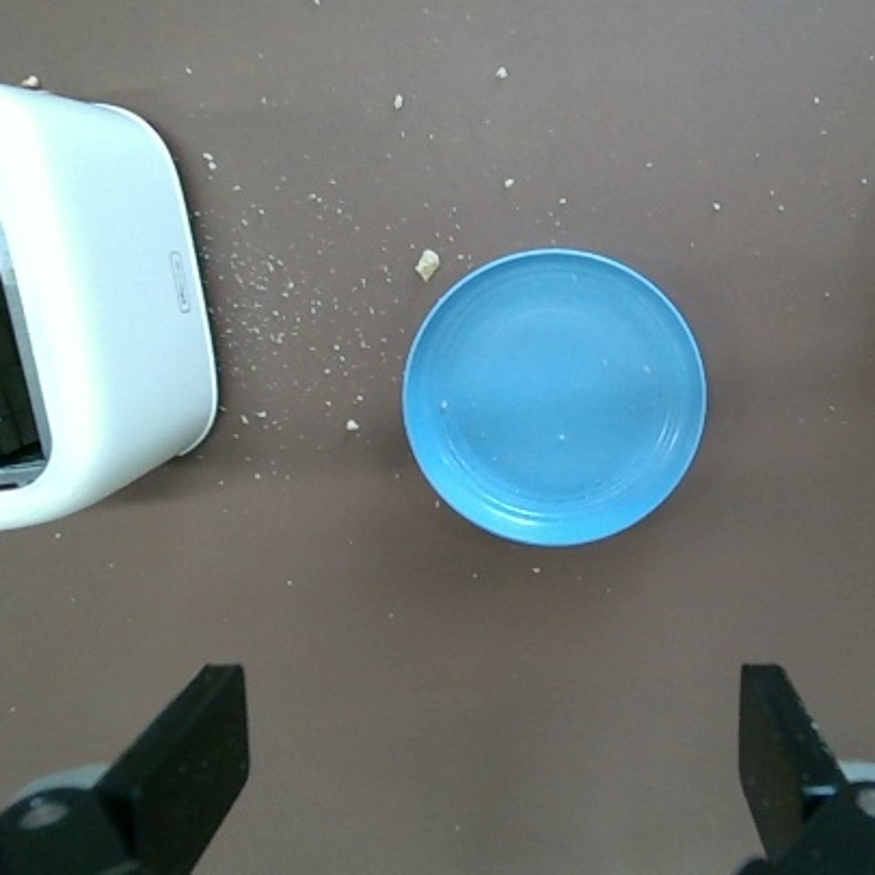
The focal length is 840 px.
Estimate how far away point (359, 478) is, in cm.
58.2
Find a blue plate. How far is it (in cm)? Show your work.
Pixel: (554, 383)
Edges: (448, 292), (659, 503)
Size in pixels = √((659 - 448)² + (503 - 292)²) = 298 px
Actual size ≈ 19.8 cm
Distance from the camera = focal length · actual size / size in pixels = 840 · 19.8 / 298 = 55.8 cm
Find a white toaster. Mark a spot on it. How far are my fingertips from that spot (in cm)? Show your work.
Where the fingertips would meet: at (496, 682), depth ≈ 16.4 cm
White toaster: at (35, 210), depth ≈ 39.2 cm
Ahead = object depth - fingertip depth = 39.2 - 16.4 = 22.8 cm
Right of the fingertips ≈ -23.2 cm
Down from the fingertips ≈ -13.6 cm
Distance = √(ahead² + right² + down²) = √(22.8² + (-23.2)² + (-13.6)²) = 35.3 cm
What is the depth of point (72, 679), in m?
0.61
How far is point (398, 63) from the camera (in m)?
0.53
